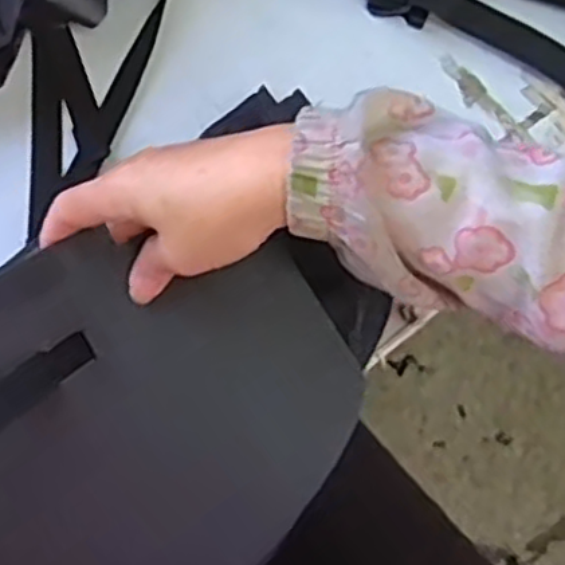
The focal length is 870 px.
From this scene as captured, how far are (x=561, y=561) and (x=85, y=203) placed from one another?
3.389 ft

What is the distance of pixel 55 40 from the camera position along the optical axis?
576 millimetres

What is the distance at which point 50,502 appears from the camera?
42.9 centimetres

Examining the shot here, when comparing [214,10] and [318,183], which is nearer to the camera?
[318,183]

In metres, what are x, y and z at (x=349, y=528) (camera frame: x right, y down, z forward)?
(0.044, 0.165, 0.603)

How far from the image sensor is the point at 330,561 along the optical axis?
1.981 ft

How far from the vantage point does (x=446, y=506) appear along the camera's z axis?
4.084 ft

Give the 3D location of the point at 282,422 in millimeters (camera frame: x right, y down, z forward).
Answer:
(-1, 73, 464)

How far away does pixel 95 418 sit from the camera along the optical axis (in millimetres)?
441

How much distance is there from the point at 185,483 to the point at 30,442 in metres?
0.08

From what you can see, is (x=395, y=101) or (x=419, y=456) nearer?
(x=395, y=101)

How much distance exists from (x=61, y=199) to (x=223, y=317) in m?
0.10

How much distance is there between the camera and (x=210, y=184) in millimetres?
386

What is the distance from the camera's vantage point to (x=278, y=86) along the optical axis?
58.8 cm

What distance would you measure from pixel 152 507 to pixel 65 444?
55 mm

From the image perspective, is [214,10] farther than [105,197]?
Yes

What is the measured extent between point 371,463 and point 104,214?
0.998 feet

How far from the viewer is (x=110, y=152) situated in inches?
22.00

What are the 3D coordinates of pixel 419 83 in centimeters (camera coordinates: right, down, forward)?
(9.5, -13.8, 60.2)

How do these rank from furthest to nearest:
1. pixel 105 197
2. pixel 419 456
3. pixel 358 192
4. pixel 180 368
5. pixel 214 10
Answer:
1. pixel 419 456
2. pixel 214 10
3. pixel 180 368
4. pixel 105 197
5. pixel 358 192

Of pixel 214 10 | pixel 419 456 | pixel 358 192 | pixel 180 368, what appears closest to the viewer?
pixel 358 192

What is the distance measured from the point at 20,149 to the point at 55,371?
0.607 feet

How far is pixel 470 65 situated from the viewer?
59.6 centimetres
